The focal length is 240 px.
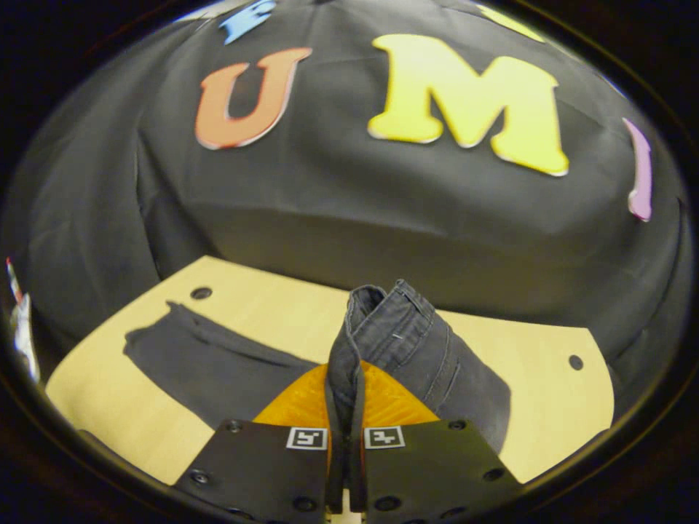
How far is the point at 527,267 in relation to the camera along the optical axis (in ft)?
1.24

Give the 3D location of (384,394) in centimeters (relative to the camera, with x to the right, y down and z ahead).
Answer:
(1.6, 6.7, 8.8)

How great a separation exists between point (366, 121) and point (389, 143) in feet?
0.21

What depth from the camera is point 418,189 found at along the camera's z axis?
389 mm

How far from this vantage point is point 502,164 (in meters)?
0.32

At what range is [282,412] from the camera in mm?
72

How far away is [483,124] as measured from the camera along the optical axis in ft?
0.98

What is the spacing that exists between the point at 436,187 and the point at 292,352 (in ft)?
1.25

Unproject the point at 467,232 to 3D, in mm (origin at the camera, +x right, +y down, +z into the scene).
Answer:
(221, -63, 393)

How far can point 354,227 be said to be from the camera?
18.19 inches

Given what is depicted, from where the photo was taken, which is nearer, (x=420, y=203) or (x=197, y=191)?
(x=420, y=203)

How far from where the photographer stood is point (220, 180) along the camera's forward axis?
1.645 ft

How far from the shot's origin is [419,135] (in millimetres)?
347

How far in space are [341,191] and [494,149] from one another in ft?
1.01

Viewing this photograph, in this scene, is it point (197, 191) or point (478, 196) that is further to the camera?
point (197, 191)

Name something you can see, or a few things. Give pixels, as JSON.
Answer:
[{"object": "legs", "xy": [210, 364]}, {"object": "wooden table", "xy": [109, 394]}, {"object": "waist", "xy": [389, 323]}]

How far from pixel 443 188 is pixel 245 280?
43.3 centimetres

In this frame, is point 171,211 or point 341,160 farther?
point 171,211
